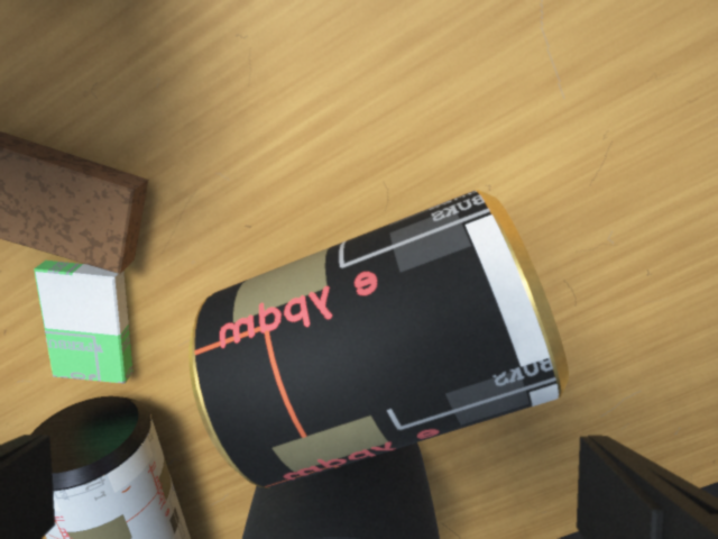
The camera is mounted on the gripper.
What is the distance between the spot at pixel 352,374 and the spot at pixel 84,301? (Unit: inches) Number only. 5.0
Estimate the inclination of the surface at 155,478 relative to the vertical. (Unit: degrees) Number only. 7
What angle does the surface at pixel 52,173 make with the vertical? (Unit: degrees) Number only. 89
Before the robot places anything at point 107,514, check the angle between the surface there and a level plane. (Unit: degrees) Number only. 31
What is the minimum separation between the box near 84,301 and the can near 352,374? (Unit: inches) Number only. 1.7
